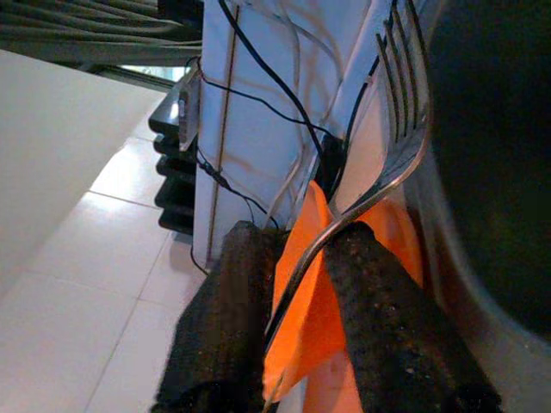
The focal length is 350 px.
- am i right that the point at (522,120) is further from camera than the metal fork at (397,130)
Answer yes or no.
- yes
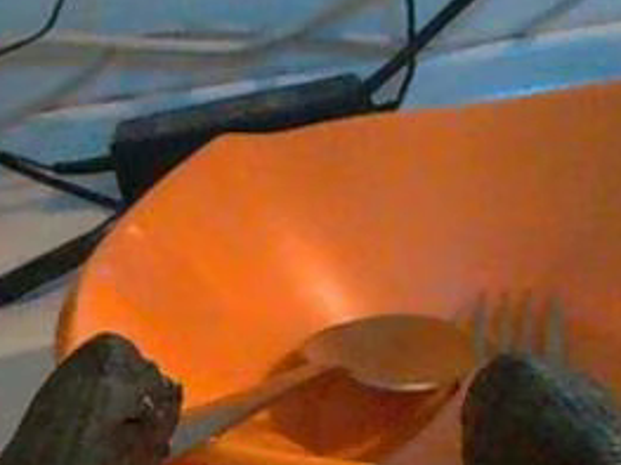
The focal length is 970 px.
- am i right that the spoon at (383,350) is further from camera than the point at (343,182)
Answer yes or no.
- no
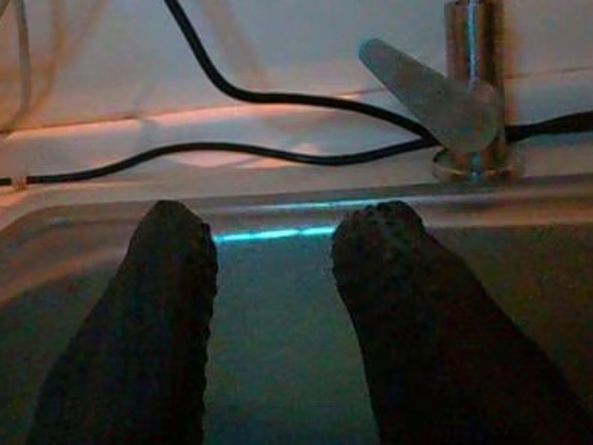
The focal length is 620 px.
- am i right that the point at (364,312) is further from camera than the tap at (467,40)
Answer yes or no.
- no
